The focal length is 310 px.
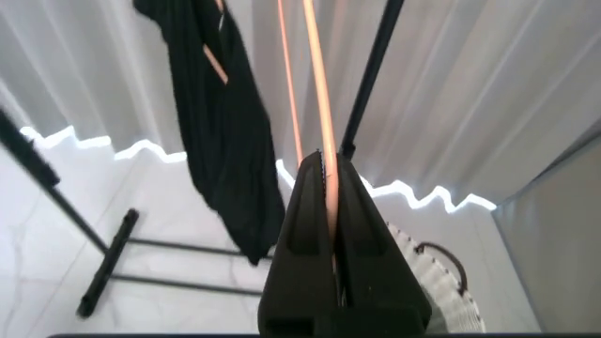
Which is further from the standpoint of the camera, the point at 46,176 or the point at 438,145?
the point at 438,145

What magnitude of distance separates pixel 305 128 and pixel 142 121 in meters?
0.75

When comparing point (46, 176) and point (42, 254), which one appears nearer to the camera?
point (46, 176)

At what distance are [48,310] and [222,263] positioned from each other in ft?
1.87

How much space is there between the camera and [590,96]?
1.05 meters

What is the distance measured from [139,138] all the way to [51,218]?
1.571 ft

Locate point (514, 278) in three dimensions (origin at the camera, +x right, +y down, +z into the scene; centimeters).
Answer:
(89.8, 46.0, 124.4)

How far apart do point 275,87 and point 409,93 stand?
1.658ft

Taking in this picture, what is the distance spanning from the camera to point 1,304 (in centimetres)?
97.4

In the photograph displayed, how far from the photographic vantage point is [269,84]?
1155 mm

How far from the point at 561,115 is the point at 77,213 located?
5.556 ft

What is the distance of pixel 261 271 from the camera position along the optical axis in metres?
1.14

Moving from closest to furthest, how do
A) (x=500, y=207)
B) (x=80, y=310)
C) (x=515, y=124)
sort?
(x=80, y=310), (x=515, y=124), (x=500, y=207)

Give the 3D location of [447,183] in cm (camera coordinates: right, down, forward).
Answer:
(72.8, 7.4, 147.7)

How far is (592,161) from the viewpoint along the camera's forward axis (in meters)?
1.08

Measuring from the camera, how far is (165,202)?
4.169 feet

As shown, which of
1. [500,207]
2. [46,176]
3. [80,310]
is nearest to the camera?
[46,176]

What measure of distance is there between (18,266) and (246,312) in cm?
82.5

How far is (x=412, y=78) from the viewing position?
1.07m

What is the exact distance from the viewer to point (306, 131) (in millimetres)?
1293

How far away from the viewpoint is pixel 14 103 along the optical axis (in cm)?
130.0

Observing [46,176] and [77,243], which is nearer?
[46,176]

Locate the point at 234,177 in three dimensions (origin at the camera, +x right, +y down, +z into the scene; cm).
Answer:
(-10.2, 1.5, 47.4)
